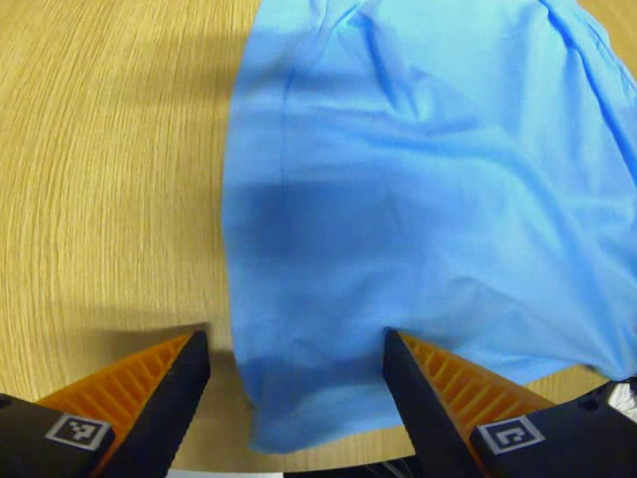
The depth at the desk @ (22, 145) is sixteen centimetres.
The distance from the camera to the spot at pixel (571, 54) comes out to twenty-one centimetres.
The spot at pixel (214, 114) has a depth from the camera of eighteen centimetres.
Measured from the camera, the closer of the blue shirt @ (437, 157) and the spot at pixel (176, 422) is the spot at pixel (176, 422).
Between the spot at pixel (433, 14) and the spot at pixel (465, 425), the one that lies farther from the camera is the spot at pixel (433, 14).
From where the picture was taken, the spot at pixel (135, 218) is about sixteen centimetres away.
Seen from the camera, the spot at pixel (555, 100) lies at a depth of twenty centimetres.
The vector from the spot at pixel (176, 422) to the blue shirt @ (437, 157) has a length of eighteen centimetres.
